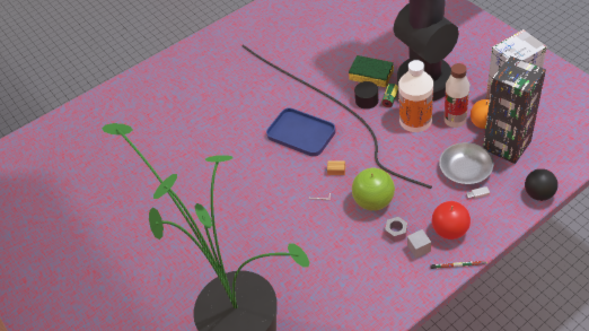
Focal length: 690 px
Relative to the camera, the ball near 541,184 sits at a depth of 1.25 m.
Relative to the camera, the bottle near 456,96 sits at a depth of 1.36 m.
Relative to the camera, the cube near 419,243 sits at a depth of 1.23 m.
